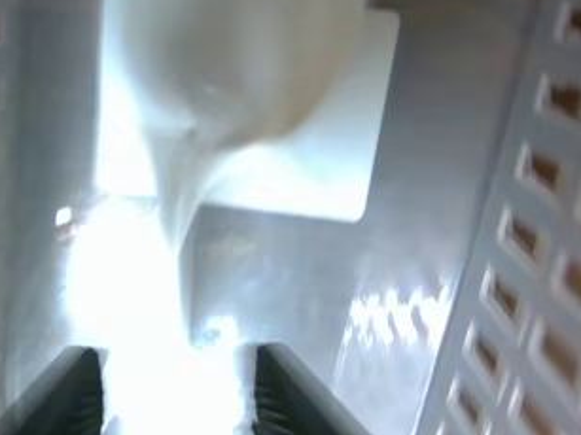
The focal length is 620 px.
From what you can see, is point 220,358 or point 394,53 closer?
point 394,53

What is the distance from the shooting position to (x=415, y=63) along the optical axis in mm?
132

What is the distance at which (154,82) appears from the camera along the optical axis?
12.4cm

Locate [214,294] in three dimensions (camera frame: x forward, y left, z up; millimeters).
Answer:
(147, 18, -18)

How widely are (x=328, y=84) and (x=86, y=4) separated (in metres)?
0.05

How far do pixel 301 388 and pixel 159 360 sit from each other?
0.08 m

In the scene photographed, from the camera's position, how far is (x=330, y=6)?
124 millimetres

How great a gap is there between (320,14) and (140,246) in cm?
6.5

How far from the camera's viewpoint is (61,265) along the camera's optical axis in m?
0.14

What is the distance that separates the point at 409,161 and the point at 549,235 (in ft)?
0.11

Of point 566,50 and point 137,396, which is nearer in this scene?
point 566,50

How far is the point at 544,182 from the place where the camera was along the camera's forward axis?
122 millimetres

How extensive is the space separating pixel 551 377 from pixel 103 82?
0.10m

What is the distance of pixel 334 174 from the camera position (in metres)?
0.14

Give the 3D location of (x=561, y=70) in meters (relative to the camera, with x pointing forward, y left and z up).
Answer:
(0.120, -0.048, 0.027)

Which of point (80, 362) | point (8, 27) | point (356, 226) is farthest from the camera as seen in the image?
point (356, 226)

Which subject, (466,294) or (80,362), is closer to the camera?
(80,362)

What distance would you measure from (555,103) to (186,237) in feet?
0.26

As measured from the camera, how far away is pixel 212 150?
0.13m

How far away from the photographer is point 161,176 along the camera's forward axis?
5.25 inches

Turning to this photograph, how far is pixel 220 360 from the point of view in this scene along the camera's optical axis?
6.05 inches

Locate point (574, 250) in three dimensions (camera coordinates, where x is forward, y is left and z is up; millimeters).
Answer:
(112, -45, -5)

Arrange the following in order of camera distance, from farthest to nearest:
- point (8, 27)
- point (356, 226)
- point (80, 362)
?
point (356, 226)
point (8, 27)
point (80, 362)
